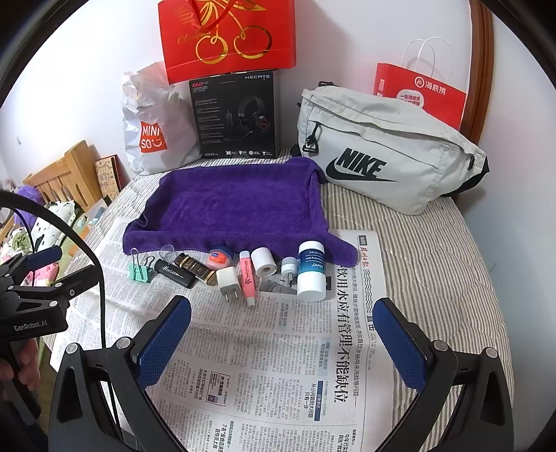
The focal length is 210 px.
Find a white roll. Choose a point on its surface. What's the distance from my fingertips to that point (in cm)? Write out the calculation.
Where the fingertips would meet: pixel (284, 295), depth ~ 12.9 cm
White roll: pixel (263, 261), depth ~ 28.2 cm
Ahead = object depth - fingertip depth = 28.2 - 12.9 = 15.3 cm
Right of the fingertips ~ -2.6 cm
Down from the fingertips ~ -0.4 cm
Total distance = sqrt(ahead**2 + right**2 + down**2) = sqrt(15.3**2 + (-2.6)**2 + (-0.4)**2) = 15.5 cm
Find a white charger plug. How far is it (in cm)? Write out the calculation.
Position in the image: (229, 282)
Edge pixels: (218, 287), (239, 281)
Size in the image = sqrt((239 - 218)**2 + (287 - 281)**2) = 22 px
True size ~ 2.8 cm
Depth = focal length * true size / size in the image = 210 * 2.8 / 22 = 26.7 cm
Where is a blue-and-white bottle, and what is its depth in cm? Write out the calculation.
Position in the image: (310, 271)
Edge pixels: (311, 240), (311, 301)
Size in the image = 301 - 240 = 61 px
True size ~ 8.1 cm
Depth = focal length * true size / size in the image = 210 * 8.1 / 61 = 27.9 cm
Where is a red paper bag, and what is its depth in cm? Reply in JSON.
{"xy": [422, 92], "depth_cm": 32.7}
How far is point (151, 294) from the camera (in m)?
0.269
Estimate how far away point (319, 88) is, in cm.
38.5
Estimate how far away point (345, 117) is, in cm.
35.7
